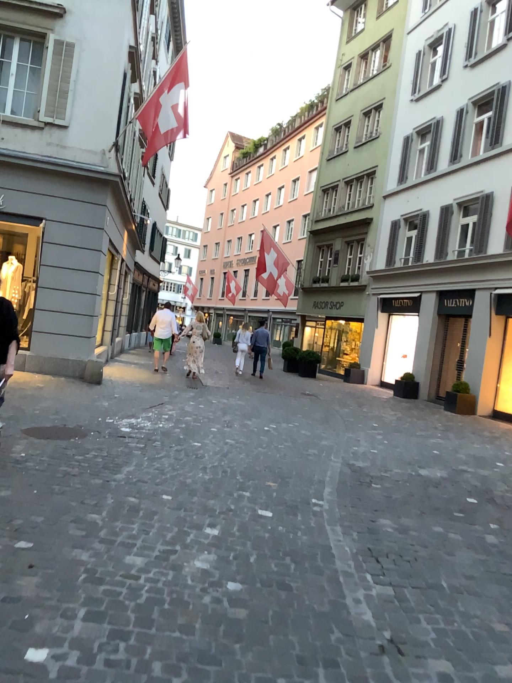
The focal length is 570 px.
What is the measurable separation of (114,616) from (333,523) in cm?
220

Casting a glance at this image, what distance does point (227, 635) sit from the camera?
2.48m

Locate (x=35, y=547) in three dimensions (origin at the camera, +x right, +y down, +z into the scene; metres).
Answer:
(-1.18, 1.14, 3.03)

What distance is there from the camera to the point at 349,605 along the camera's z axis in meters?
2.96

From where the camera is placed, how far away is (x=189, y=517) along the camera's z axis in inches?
153

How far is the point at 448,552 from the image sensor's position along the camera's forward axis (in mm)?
3967

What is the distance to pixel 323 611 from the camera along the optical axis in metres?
2.86

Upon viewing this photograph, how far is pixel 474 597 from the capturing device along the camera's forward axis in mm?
3266

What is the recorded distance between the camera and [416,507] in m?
5.00

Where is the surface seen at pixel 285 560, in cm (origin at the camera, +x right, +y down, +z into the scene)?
(18, 137, 342)

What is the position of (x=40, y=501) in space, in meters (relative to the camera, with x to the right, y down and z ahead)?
(-1.42, 1.11, 3.74)

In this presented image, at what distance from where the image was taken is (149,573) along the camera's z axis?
2.93 m

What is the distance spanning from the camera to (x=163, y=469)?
498 cm

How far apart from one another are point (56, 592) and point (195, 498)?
1793mm
